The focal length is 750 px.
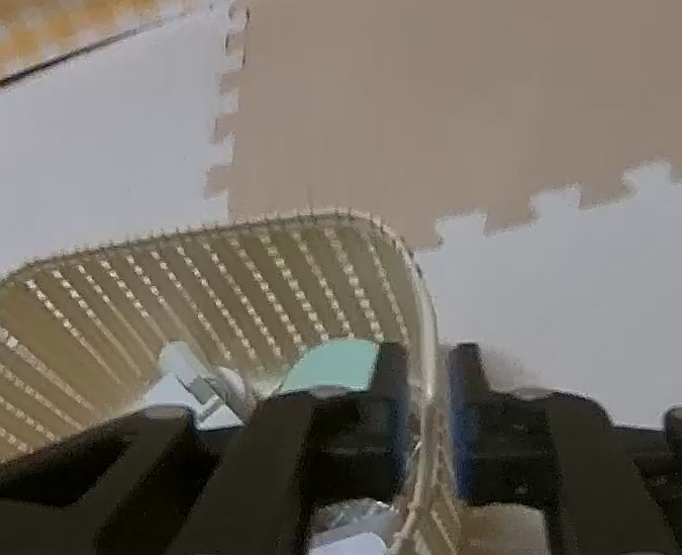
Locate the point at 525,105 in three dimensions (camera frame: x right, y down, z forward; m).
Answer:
(0.102, -0.094, 0.398)

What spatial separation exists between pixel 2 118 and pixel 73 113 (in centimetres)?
8.8

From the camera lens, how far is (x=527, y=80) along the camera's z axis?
1.347 ft

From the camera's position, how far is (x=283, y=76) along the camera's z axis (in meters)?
0.485

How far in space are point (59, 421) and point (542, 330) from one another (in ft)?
0.720

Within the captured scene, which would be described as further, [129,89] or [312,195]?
[129,89]

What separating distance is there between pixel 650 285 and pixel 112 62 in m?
0.455

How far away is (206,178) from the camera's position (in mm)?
447

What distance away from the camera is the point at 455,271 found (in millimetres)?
349

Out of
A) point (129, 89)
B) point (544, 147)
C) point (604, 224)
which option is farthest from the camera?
point (129, 89)

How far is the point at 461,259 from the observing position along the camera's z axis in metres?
0.352

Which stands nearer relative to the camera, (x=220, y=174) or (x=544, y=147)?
(x=544, y=147)

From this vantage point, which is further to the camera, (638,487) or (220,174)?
(220,174)

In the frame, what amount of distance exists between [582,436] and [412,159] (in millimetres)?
327

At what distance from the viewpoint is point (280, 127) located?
454 mm

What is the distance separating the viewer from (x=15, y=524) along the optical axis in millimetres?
65

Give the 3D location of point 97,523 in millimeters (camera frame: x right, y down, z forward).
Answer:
(-24, 24, 67)

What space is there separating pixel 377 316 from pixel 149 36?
39.5 cm

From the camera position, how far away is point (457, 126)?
40.5 centimetres

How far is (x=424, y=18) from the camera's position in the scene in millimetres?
476

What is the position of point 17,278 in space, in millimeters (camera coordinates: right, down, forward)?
(-136, 4, 296)

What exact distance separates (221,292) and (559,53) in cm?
25.1

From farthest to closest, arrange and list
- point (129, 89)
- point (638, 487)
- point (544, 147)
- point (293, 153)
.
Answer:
point (129, 89), point (293, 153), point (544, 147), point (638, 487)
